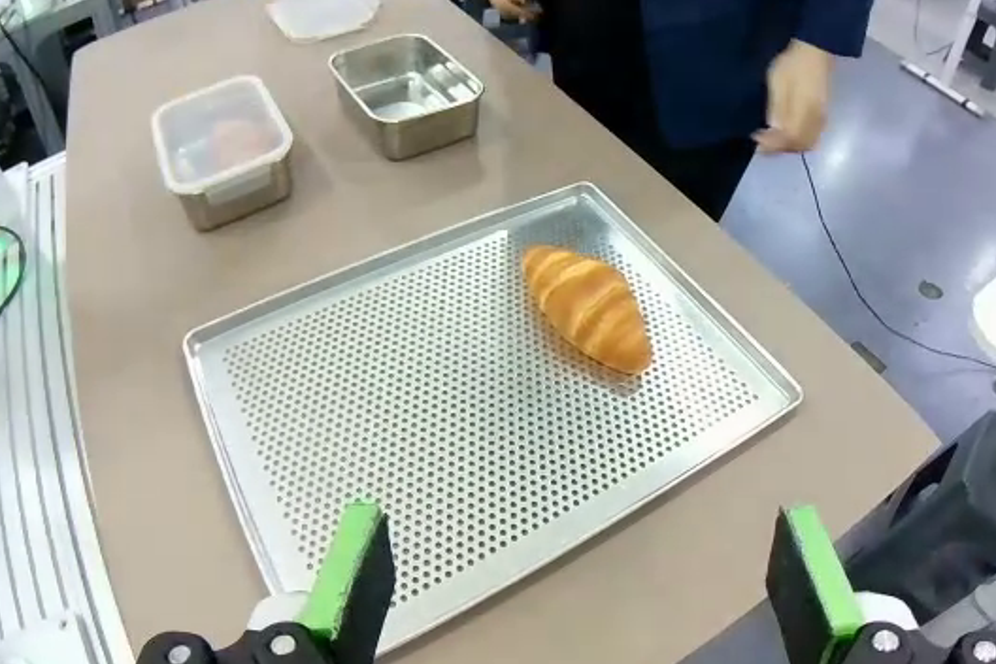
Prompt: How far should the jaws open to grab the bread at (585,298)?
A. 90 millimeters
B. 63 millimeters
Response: B.

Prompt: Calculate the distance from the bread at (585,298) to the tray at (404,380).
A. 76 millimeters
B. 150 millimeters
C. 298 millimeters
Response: B.

